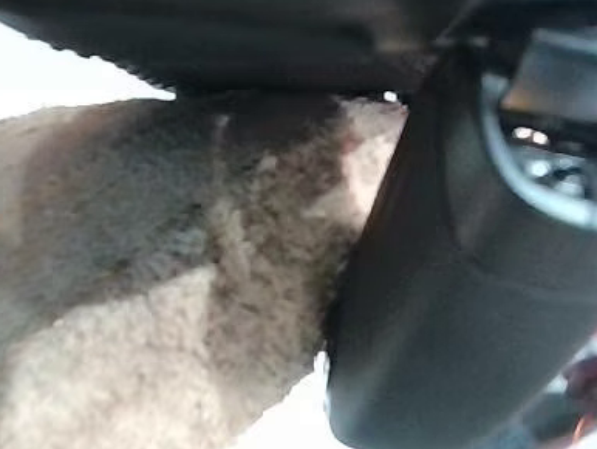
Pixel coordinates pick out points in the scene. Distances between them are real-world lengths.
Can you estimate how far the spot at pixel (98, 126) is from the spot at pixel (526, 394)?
88 mm

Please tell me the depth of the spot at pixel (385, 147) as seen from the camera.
91 mm

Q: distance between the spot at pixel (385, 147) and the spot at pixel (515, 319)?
42 mm

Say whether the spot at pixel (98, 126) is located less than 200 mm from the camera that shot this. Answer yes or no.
yes

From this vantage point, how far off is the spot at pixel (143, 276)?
82 mm

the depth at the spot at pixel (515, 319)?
62 mm

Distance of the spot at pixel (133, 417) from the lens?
77 mm

